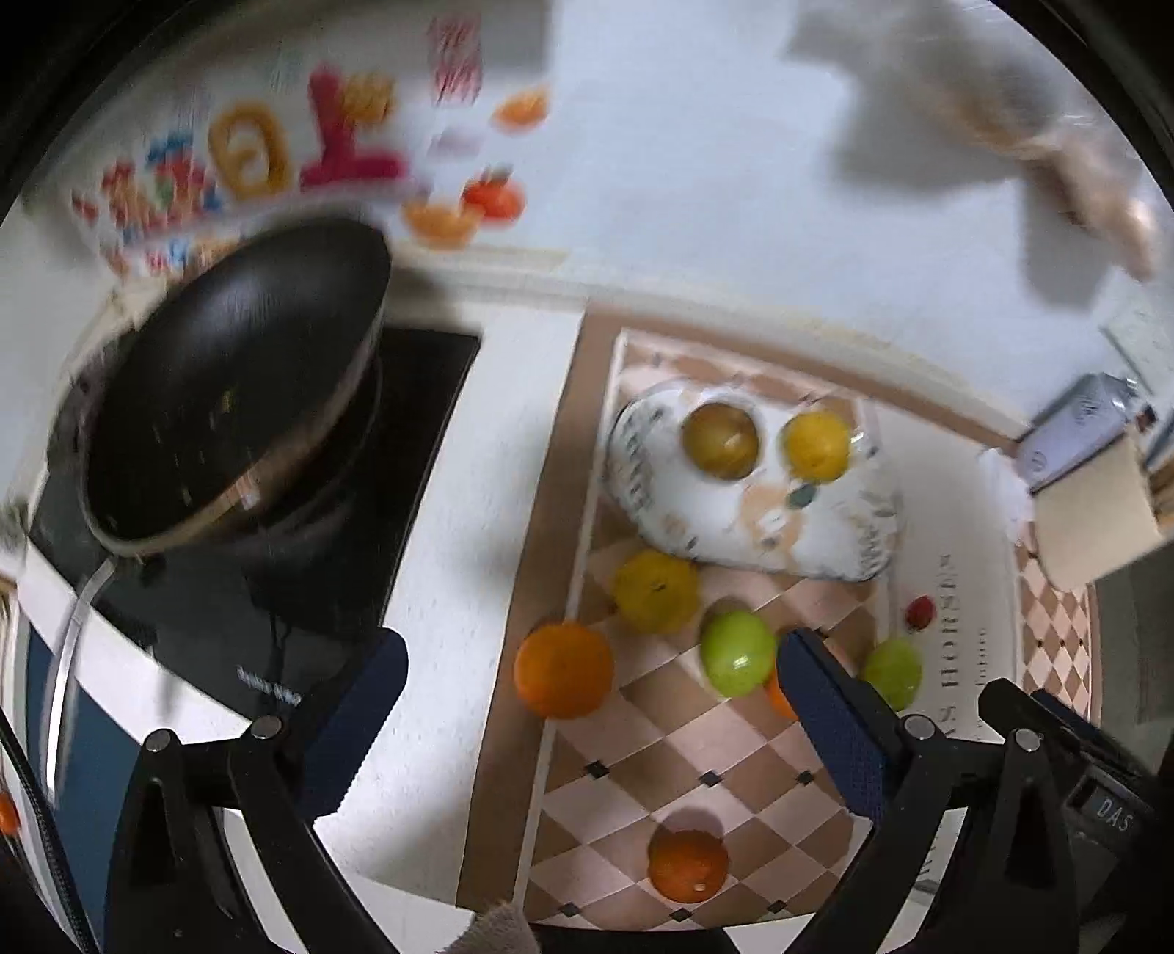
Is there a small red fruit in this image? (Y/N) Y
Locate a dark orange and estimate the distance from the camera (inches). (688, 865), 8.1 inches
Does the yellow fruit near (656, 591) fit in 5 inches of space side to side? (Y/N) Y
